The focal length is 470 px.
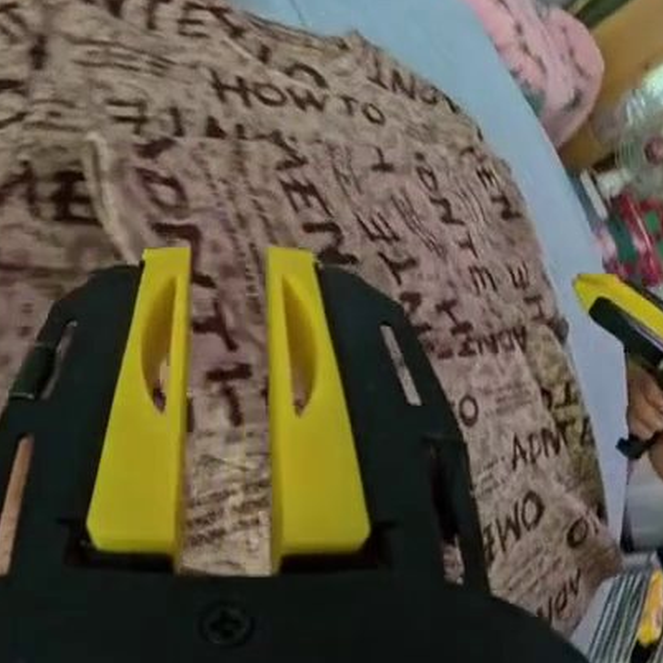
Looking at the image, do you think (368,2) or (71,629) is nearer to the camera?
(71,629)

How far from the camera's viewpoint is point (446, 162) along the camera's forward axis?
0.630m

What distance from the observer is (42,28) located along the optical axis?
273 mm

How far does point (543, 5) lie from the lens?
6.925ft

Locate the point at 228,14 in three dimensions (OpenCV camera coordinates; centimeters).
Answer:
(-9.9, -34.7, 42.7)

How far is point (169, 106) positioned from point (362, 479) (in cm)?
37.7

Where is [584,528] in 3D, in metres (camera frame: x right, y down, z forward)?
(0.374, 0.288, 0.612)

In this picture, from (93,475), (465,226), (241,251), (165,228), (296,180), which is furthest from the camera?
(465,226)

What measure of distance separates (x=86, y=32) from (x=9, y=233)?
213mm

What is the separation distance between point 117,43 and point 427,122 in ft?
1.511

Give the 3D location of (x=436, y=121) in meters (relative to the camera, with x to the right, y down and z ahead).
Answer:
(0.167, -0.304, 0.651)

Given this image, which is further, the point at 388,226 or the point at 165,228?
the point at 388,226

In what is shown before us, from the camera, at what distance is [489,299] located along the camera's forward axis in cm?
58.2

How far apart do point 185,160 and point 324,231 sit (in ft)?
0.481

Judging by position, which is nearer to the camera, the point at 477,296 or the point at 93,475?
the point at 93,475

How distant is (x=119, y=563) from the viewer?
0.061 meters

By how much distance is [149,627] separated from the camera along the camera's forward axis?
0.049 metres

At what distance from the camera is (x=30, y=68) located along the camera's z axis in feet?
0.867

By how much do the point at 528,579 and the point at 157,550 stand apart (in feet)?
1.965

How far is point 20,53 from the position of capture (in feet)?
0.841

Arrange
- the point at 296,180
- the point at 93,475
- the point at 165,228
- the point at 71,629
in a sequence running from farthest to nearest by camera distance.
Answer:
the point at 296,180 → the point at 165,228 → the point at 93,475 → the point at 71,629

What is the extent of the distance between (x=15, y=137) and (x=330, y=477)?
1.015 ft

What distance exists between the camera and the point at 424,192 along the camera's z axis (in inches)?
22.44
